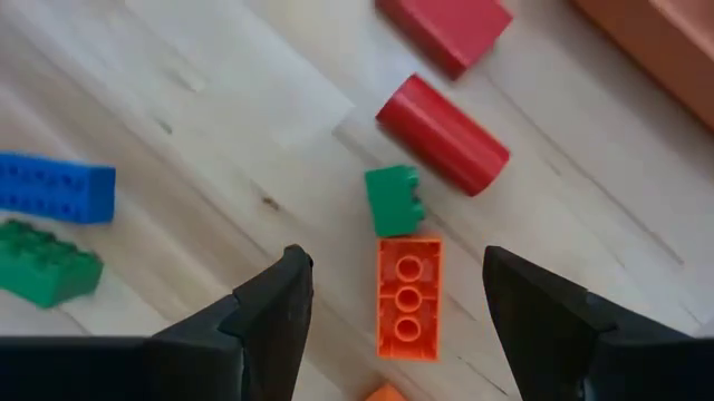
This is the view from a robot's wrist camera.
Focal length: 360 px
<question>In the direction the gripper is pointing, would moving 3.8 inches take the fingertips beyond the red block at pixel [422, 120]? (Y/N)</question>
<answer>Y</answer>
<question>Horizontally, is the gripper on the left of the blue block at pixel [56, 189]? (Y/N)</question>
<answer>N</answer>
<question>Determine whether the red block at pixel [422, 120] lies to the left or right of the gripper fingers in image coordinates.</question>
<answer>Right</answer>
<question>Moving the red block at pixel [422, 120] toward the small green studded plastic brick at pixel [50, 273]: is that a move to the left or to the right in this view?</question>
<answer>Left</answer>
<question>To end up at the green block at pixel [393, 182], should the blue block at pixel [56, 189] be nudged left or right?</question>
<answer>Right</answer>
<question>If the robot picked up the orange block at pixel [409, 254], would it need to carry it left or right to reach the blue block at pixel [56, 189]?</question>
<answer>Left</answer>
<question>Is the blue block at pixel [56, 189] down or up from the small green studded plastic brick at pixel [50, 273], going by the image?</question>
<answer>Up</answer>
